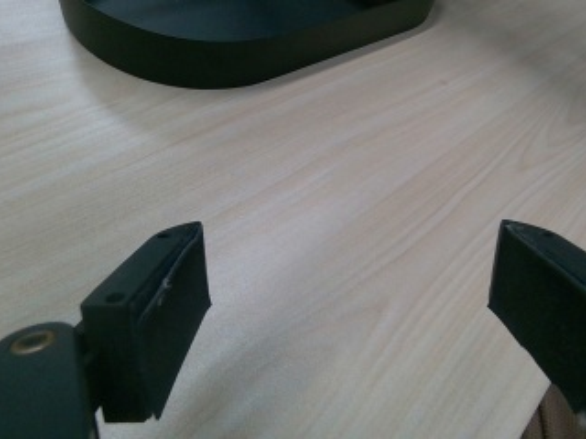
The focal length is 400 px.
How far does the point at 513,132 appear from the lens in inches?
10.06

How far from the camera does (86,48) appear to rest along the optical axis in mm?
217

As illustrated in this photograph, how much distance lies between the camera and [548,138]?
0.854 ft

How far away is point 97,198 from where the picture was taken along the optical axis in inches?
6.69

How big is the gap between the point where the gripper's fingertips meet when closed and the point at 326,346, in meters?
0.057

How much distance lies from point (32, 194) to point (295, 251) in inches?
4.33

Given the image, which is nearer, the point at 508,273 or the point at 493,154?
the point at 508,273

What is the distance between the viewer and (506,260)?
8.9 cm

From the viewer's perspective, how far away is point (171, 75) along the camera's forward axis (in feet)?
0.692

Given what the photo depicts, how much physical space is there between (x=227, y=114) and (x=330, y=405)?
0.490 ft

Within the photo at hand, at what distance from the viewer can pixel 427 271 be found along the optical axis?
180mm

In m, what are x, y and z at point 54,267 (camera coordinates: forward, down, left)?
(0.150, 0.018, 0.088)

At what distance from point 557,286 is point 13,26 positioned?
0.895ft

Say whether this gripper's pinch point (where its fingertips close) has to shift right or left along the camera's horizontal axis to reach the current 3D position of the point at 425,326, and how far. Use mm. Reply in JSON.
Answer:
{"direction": "right", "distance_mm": 41}

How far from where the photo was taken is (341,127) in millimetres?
225

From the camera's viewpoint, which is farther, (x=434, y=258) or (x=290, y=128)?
(x=290, y=128)

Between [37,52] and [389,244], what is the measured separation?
20.4 centimetres

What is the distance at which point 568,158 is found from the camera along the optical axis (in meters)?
0.251

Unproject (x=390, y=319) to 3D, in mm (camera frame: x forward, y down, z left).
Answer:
(163, 42, -41)

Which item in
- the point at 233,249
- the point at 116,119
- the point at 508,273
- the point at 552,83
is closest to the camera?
the point at 508,273

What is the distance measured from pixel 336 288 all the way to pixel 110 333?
0.113 meters

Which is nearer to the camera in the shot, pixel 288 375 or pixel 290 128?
pixel 288 375

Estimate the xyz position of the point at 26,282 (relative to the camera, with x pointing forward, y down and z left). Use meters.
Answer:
(0.145, 0.023, 0.095)

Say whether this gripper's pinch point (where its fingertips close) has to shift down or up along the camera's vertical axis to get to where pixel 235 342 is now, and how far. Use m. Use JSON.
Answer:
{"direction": "down", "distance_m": 0.038}

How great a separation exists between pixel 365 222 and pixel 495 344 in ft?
0.255

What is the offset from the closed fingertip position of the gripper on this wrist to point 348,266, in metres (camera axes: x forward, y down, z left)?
(0.061, 0.013, -0.010)

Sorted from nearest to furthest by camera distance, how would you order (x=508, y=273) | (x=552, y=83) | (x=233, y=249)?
(x=508, y=273)
(x=233, y=249)
(x=552, y=83)
